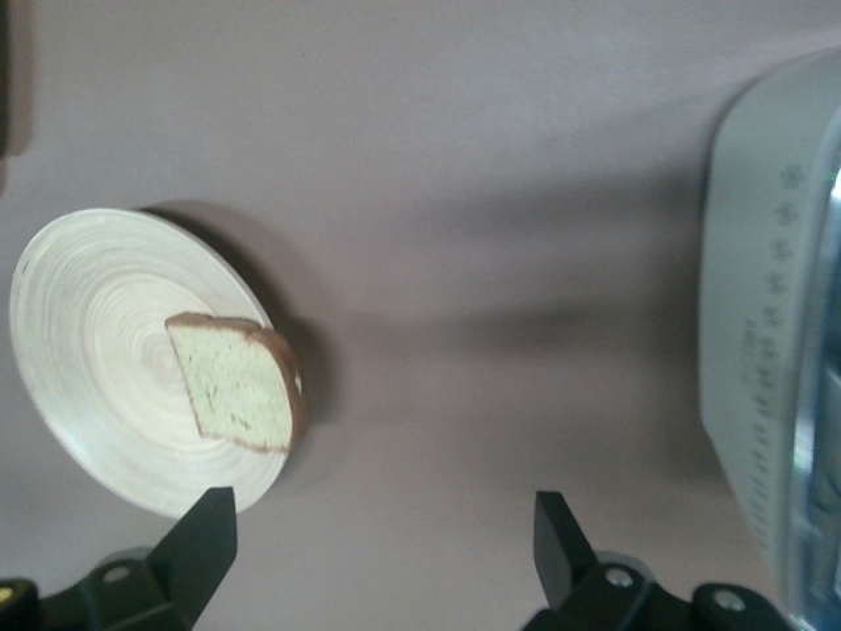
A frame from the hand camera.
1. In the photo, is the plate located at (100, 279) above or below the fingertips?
above
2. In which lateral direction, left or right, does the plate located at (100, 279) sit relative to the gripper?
left
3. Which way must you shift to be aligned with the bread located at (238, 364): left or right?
left
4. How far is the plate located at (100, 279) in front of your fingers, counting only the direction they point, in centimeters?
about 30.7cm
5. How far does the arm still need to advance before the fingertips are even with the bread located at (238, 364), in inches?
about 9.6in
